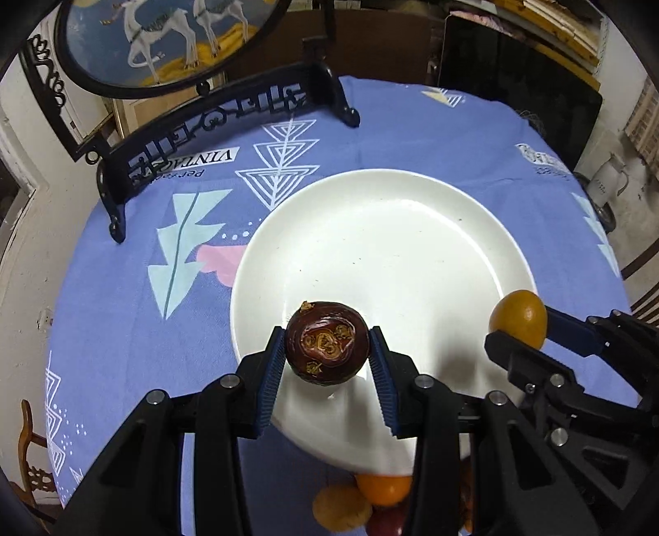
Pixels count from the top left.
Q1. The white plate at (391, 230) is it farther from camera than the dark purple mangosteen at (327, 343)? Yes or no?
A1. Yes

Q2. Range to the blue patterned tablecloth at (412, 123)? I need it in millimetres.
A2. 329 millimetres

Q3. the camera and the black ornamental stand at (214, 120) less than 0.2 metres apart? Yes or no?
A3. No

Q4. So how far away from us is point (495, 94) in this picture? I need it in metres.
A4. 0.675 metres

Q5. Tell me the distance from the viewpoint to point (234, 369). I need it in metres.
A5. 0.183 metres

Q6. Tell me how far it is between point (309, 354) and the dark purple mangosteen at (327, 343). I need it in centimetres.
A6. 0.9 centimetres

